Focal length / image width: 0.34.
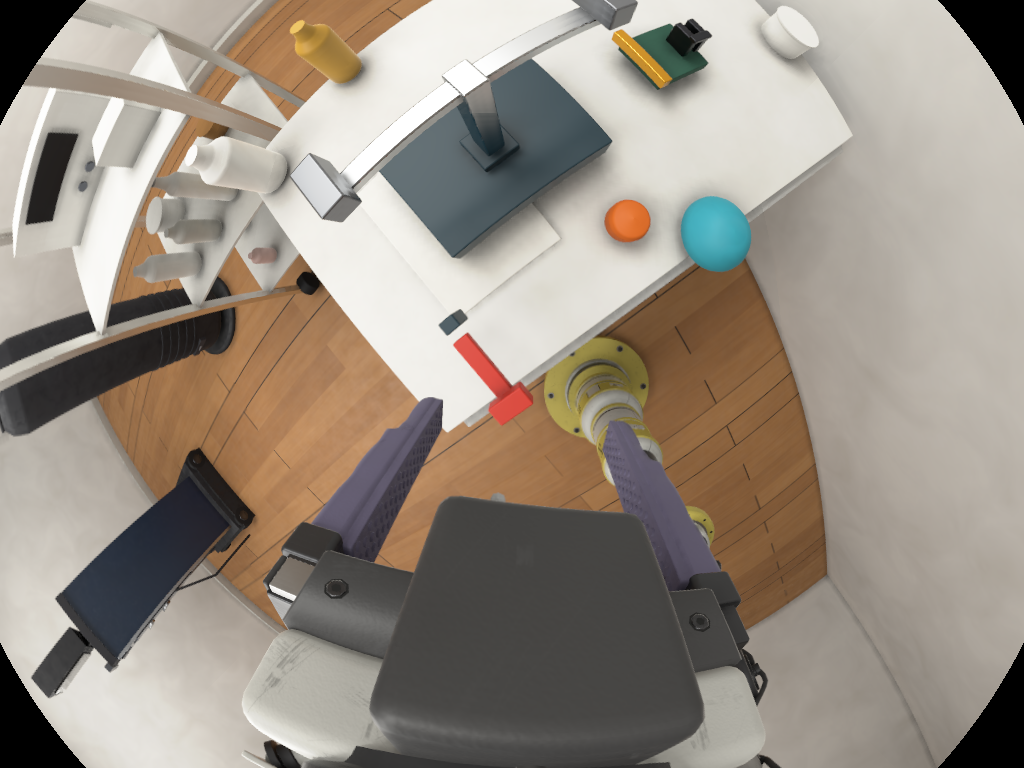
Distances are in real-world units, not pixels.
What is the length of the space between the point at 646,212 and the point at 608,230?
2.19 inches

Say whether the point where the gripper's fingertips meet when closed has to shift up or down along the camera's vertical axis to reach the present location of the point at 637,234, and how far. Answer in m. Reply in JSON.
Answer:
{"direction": "up", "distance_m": 0.199}

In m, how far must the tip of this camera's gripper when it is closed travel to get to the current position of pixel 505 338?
0.313

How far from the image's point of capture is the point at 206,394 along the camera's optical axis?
150.2 centimetres

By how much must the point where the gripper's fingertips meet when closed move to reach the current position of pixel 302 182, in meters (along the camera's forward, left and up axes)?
(0.017, 0.154, 0.163)

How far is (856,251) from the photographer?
1.750 feet

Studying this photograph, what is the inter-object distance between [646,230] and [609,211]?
51 millimetres

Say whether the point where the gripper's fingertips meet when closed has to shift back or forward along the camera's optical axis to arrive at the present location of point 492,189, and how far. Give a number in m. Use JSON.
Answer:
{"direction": "forward", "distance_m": 0.184}

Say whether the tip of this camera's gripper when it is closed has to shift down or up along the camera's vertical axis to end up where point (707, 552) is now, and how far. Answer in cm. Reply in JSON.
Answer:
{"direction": "down", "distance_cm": 2.7}

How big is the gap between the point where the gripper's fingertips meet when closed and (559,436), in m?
1.304

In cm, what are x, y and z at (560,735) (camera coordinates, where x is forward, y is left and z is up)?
(1.8, -0.4, -2.9)

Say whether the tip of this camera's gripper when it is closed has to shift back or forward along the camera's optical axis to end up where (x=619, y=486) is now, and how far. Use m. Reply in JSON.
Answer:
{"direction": "back", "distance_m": 0.035}

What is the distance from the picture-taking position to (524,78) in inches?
11.81

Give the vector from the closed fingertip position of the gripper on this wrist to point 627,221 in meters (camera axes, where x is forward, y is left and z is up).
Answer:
(0.194, -0.130, 0.212)

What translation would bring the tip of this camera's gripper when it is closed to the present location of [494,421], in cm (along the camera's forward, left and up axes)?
(126.6, 7.9, -13.6)

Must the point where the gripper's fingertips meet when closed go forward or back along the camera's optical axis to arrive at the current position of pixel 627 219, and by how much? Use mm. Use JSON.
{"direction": "forward", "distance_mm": 193}

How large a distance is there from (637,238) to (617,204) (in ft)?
0.157

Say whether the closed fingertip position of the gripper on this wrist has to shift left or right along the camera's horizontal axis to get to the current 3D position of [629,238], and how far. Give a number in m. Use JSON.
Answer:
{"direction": "right", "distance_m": 0.135}

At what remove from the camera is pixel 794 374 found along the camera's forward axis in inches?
49.97

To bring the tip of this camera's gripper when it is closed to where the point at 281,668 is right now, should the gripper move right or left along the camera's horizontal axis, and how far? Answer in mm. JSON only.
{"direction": "left", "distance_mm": 40}
